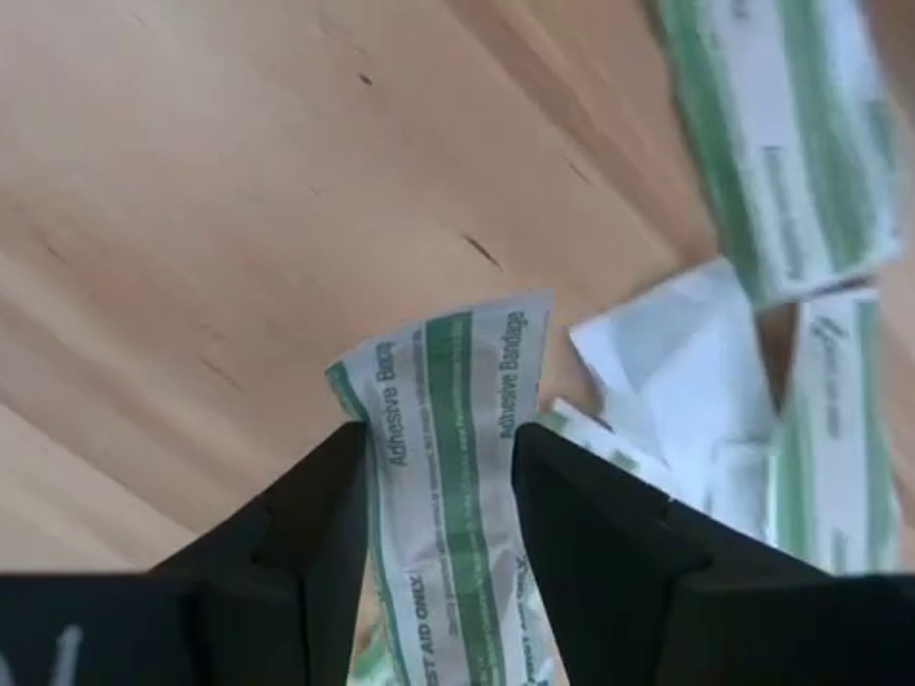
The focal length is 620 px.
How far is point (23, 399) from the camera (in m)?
0.12
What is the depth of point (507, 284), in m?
0.12
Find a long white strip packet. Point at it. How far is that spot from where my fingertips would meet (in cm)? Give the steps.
Where the fingertips would meet: at (448, 455), depth ~ 11.0 cm
Long white strip packet: at (779, 81), depth ~ 11.2 cm
Forward = object depth - fingertip depth = 11.2 - 11.0 = 0.2 cm
Right of the fingertips ~ 6.1 cm
Down from the fingertips ~ -6.7 cm
Straight-line distance = sqrt(forward**2 + right**2 + down**2) = sqrt(0.2**2 + 6.1**2 + (-6.7)**2) = 9.1 cm
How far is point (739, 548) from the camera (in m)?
0.06
